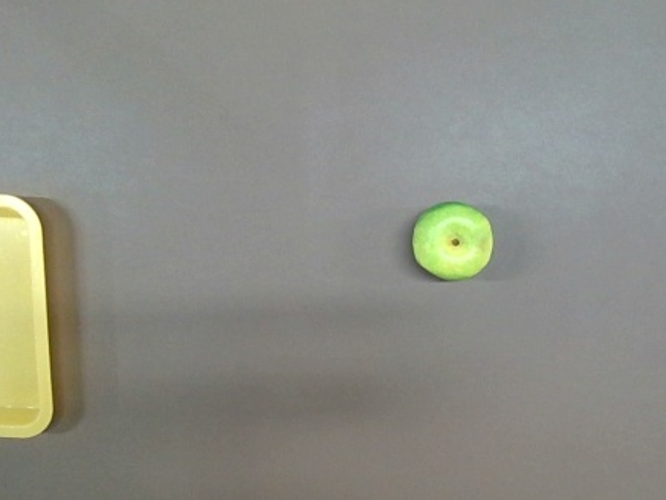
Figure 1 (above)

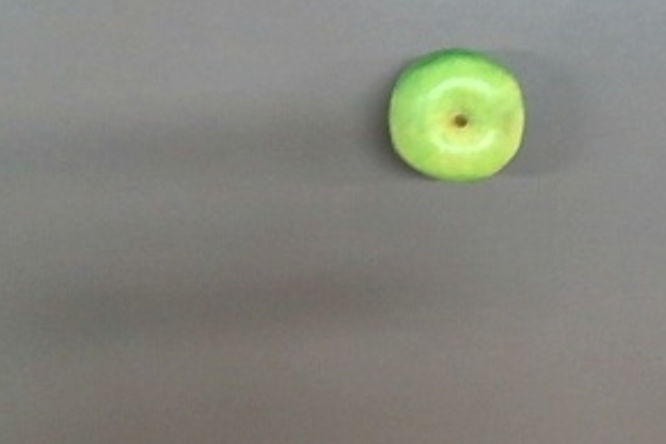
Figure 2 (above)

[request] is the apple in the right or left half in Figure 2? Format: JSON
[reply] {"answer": "right"}
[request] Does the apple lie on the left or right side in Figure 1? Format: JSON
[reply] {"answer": "right"}
